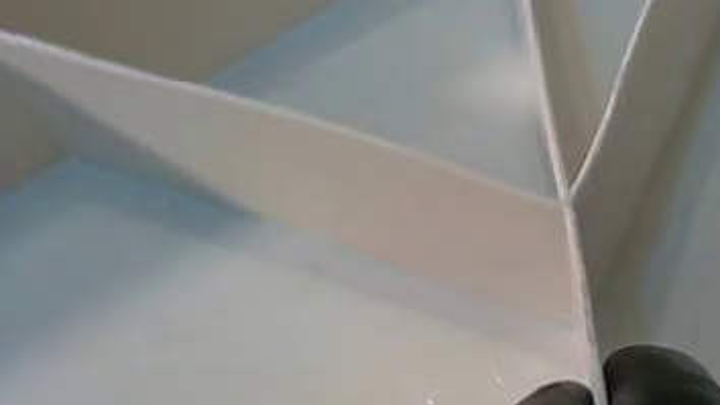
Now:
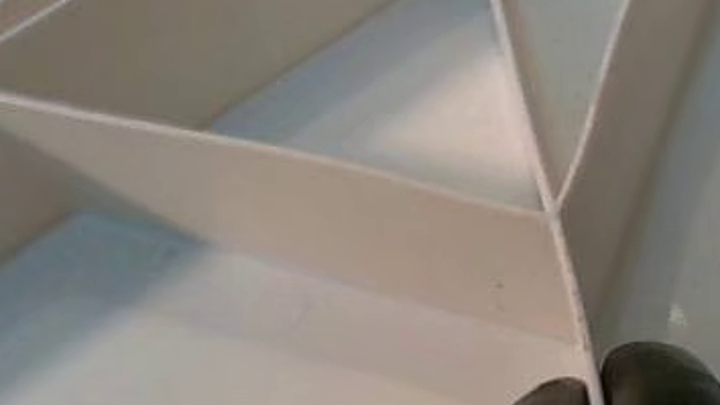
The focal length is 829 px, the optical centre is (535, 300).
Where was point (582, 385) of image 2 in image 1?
moved
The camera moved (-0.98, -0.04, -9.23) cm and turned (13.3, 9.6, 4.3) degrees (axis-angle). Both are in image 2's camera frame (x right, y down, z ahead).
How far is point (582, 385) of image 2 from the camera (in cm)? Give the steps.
In image 1: it moved, so can't triangulate
Depth by eye ≈ 9.4 cm
